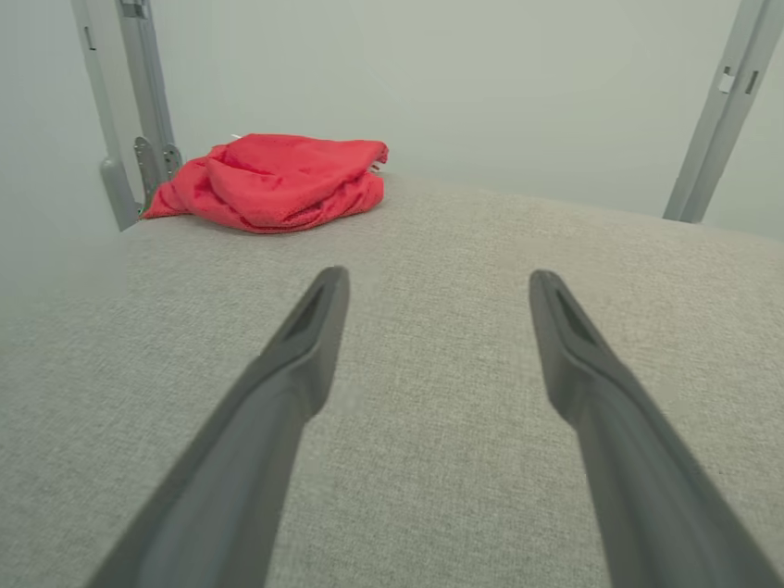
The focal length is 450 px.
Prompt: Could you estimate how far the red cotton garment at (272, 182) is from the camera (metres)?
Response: 0.393 m

